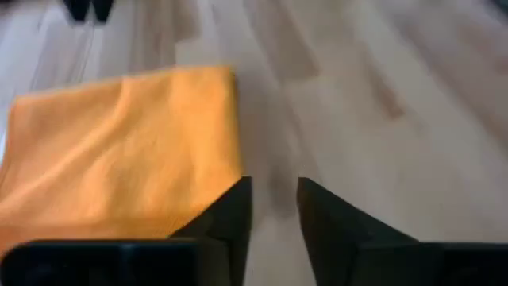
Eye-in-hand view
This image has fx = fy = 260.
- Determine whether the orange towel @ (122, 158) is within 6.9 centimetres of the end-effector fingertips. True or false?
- False.
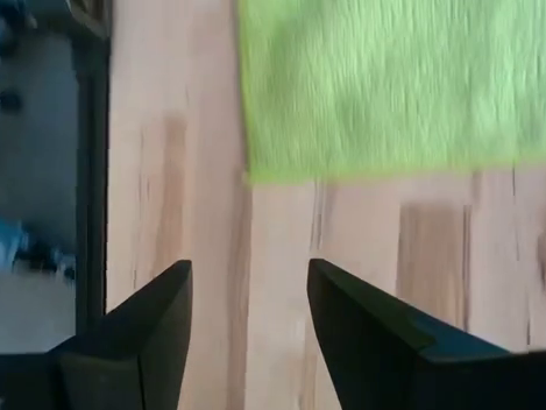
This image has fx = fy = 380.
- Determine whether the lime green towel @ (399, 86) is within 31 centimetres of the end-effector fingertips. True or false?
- True.
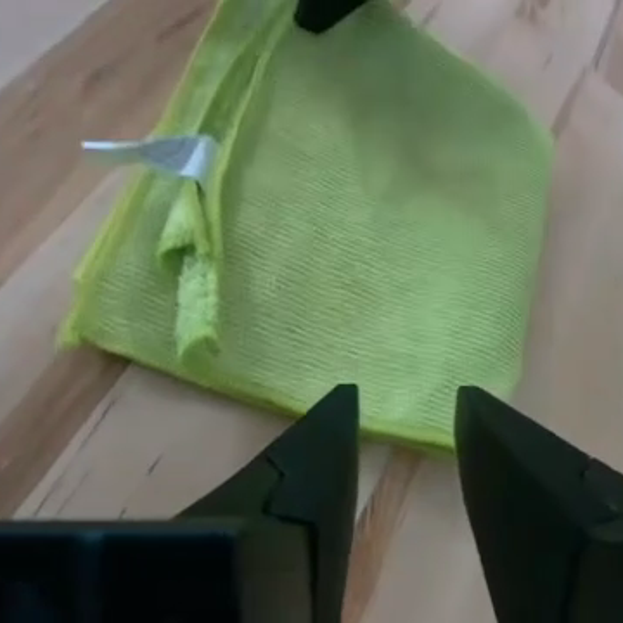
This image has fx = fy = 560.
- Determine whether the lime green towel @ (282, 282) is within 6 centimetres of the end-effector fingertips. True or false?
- False.
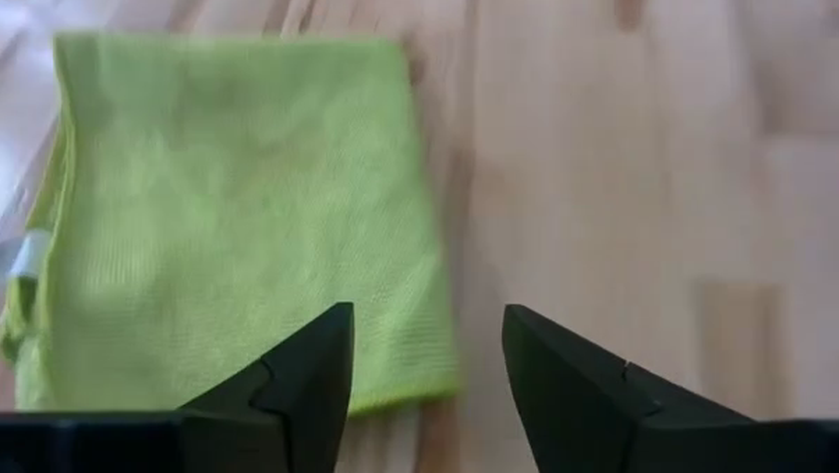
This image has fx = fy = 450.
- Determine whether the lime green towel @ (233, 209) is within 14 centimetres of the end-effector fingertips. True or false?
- True.
